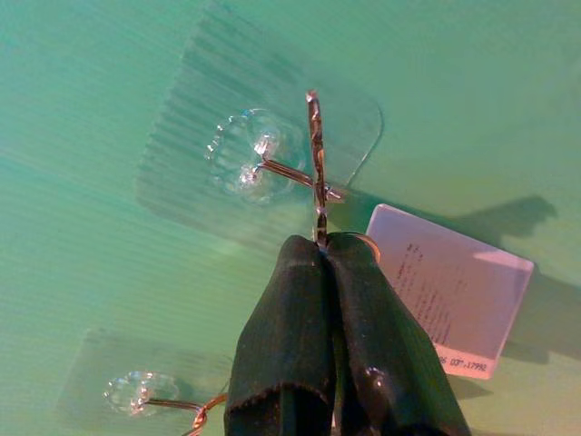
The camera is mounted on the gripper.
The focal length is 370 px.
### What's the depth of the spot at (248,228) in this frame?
0.112 m

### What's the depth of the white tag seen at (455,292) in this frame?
0.146 m

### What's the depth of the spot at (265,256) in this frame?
0.119 m

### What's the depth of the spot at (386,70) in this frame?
0.095 m

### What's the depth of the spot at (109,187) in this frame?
0.097 m

